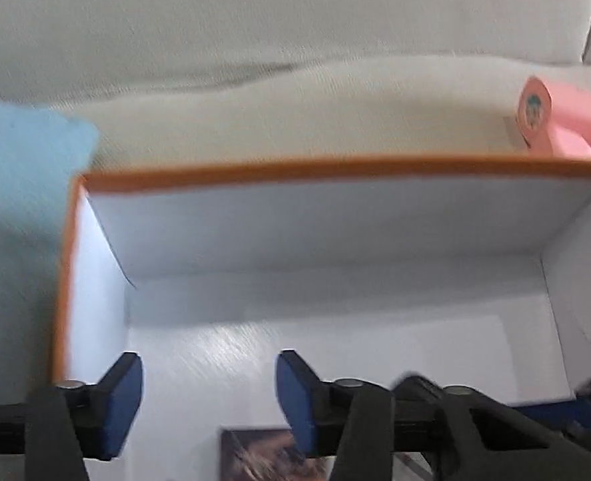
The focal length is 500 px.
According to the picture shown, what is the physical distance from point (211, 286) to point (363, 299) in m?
0.100

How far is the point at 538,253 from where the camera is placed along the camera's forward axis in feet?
1.166

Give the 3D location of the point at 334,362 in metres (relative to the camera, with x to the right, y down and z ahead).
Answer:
(0.026, 0.075, 0.302)

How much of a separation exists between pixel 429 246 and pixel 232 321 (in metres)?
0.140

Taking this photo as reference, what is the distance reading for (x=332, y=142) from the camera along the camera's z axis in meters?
0.410

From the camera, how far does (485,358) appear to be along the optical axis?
314mm

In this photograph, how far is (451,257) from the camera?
0.344 m

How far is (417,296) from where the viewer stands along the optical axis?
1.079ft

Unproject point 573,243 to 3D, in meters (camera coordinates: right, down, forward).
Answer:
(0.203, 0.000, 0.318)

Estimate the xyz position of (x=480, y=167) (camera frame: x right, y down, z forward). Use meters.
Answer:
(0.106, -0.041, 0.264)

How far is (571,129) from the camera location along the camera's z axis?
366 millimetres

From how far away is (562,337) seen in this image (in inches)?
12.65

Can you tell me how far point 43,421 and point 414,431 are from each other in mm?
73

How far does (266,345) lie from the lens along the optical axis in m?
0.302

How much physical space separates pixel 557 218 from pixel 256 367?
23.0 centimetres

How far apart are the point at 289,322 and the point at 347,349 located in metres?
0.041

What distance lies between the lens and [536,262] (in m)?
0.355
